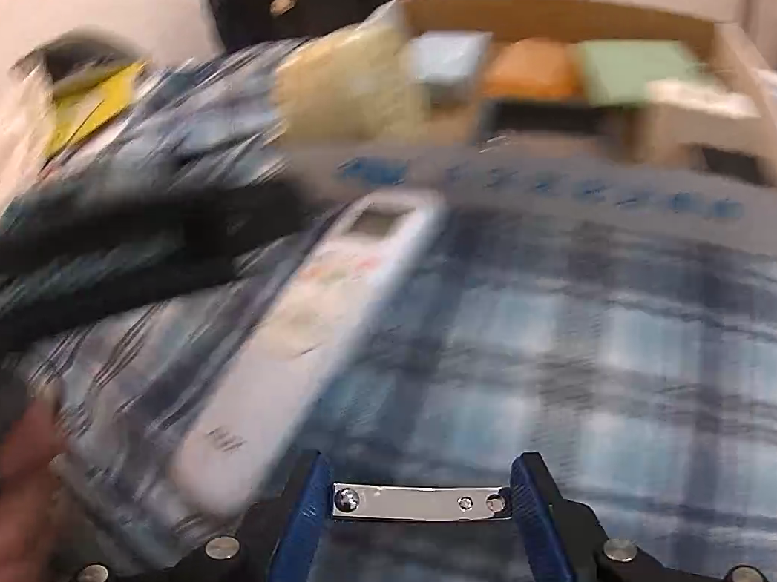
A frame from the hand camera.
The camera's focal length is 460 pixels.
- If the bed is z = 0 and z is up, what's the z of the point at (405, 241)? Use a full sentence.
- Relative to the bed, the height of the point at (405, 241) is 0.017 m.
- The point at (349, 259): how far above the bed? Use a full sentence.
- Relative to the bed, the height of the point at (349, 259) is 0.016 m.
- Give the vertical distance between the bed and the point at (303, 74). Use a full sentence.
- Relative to the bed, the height of the point at (303, 74) is 0.065 m.
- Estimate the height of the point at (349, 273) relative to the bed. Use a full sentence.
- The point at (349, 273) is 0.016 m above the bed.
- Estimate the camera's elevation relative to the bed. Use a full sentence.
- The lens's height over the bed is 0.138 m.
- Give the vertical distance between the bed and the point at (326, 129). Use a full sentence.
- Measured up from the bed, the point at (326, 129) is at 0.043 m.
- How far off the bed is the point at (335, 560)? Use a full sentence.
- The point at (335, 560) is 0.000 m above the bed.
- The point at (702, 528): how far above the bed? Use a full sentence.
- Relative to the bed, the height of the point at (702, 528) is 0.000 m.
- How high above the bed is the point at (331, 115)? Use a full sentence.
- Relative to the bed, the height of the point at (331, 115) is 0.049 m.
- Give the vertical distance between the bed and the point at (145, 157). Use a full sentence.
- Relative to the bed, the height of the point at (145, 157) is 0.027 m.
